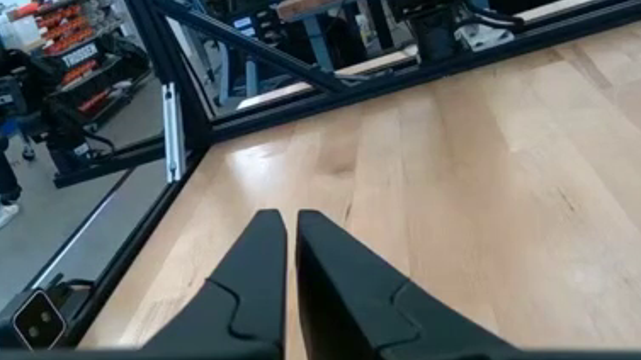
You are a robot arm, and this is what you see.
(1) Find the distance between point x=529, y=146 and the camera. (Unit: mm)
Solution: Close to 501 millimeters.
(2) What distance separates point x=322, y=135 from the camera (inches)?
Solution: I'd say 27.2 inches.
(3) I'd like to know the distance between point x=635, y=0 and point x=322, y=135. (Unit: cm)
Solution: Estimated: 40.4 centimeters.
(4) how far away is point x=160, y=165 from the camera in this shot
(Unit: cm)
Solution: The depth is 86.3 centimeters.
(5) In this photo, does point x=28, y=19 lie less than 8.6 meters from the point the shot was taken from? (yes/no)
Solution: yes
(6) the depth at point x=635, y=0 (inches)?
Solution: 27.4 inches from the camera.
